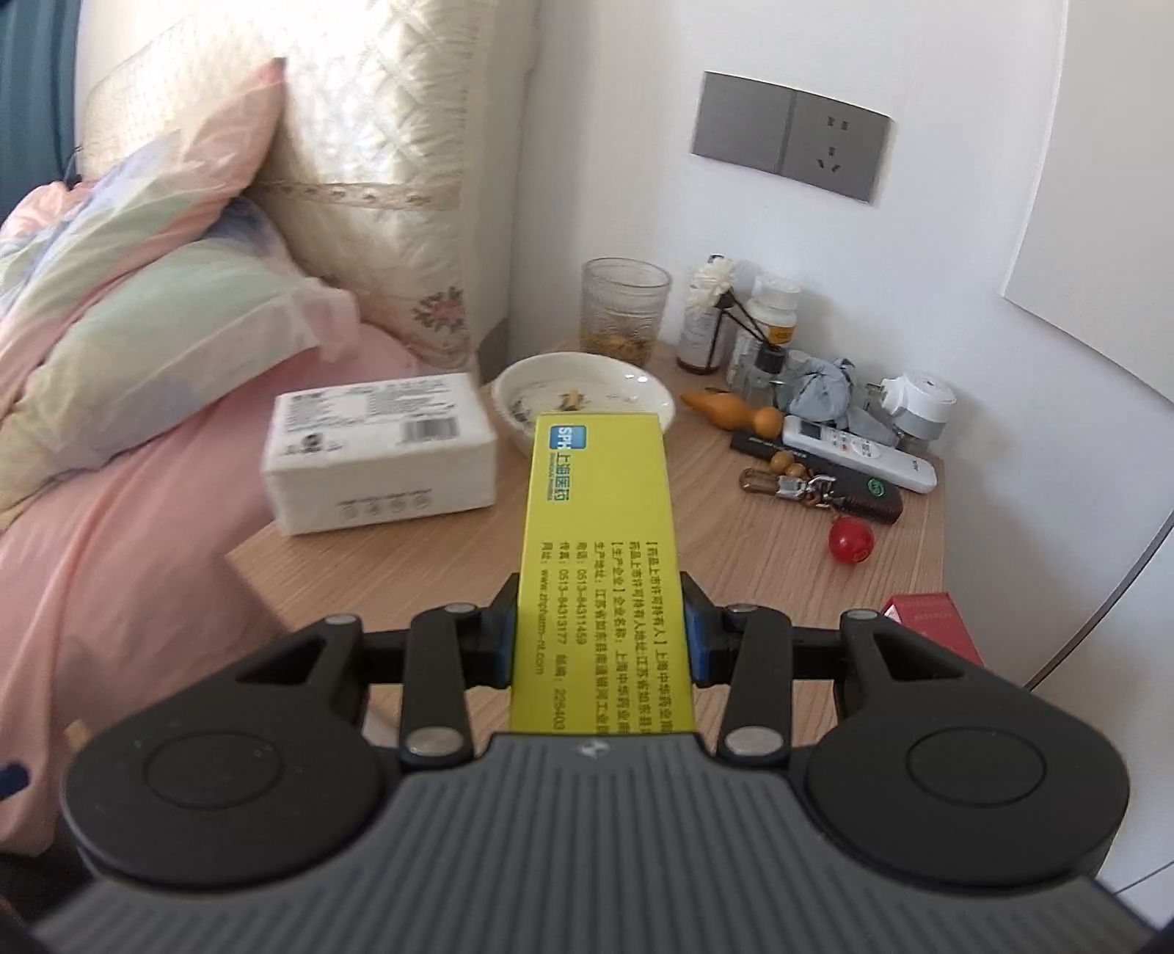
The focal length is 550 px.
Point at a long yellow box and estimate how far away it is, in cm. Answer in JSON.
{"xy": [601, 657], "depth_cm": 10.6}
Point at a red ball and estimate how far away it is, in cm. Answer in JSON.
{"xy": [850, 538], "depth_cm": 32.4}
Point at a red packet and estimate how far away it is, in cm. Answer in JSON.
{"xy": [931, 614], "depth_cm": 27.5}
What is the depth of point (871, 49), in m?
0.324
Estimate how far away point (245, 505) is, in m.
0.370
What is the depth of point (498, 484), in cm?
35.6
